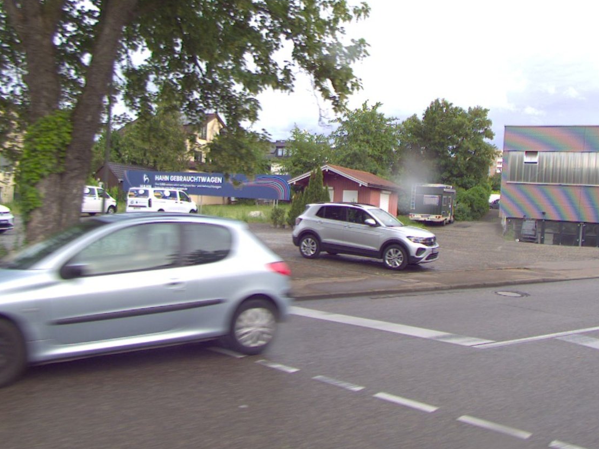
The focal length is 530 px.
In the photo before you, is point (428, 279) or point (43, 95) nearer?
point (43, 95)

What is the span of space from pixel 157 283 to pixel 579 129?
42589 mm

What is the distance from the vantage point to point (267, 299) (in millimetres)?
5685

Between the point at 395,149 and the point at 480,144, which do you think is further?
the point at 395,149

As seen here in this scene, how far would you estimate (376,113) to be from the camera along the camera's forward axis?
6197 centimetres

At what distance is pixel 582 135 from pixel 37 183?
40986mm

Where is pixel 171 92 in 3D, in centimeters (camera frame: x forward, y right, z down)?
(1311, -316, -312)

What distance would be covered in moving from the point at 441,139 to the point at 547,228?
21.9 metres

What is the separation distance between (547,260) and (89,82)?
13.2 m

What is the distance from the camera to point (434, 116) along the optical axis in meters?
62.3

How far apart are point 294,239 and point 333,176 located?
24.0 m

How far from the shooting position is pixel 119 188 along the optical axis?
158ft

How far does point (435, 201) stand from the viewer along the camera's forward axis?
3771 cm

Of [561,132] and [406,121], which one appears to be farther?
[406,121]

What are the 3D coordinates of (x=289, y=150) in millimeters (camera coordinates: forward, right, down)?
(71600, -1419, -9547)

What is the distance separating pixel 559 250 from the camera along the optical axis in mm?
20221

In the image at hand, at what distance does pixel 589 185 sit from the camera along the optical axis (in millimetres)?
40253

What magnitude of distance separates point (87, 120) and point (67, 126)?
1.14 feet

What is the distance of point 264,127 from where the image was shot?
41.6 feet

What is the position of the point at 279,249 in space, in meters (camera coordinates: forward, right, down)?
(5.87, -0.22, 0.26)

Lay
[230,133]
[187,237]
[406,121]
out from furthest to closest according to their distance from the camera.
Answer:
1. [406,121]
2. [230,133]
3. [187,237]

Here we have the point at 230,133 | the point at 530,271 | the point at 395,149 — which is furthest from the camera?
the point at 395,149

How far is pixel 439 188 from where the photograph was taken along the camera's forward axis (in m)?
37.8
